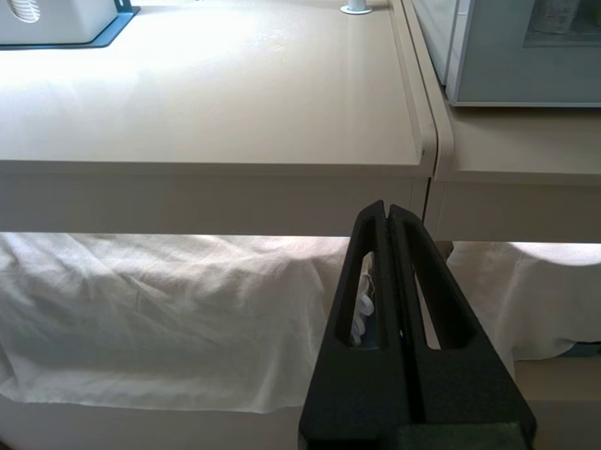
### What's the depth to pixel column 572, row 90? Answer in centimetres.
45.1 cm.

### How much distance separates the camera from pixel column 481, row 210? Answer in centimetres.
44.1 cm.

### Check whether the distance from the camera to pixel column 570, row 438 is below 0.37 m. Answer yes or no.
No.

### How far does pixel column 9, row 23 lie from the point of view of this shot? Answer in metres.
0.670 m.

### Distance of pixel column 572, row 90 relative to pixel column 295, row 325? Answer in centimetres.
52.4 cm.

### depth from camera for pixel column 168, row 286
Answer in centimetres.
76.4 cm.

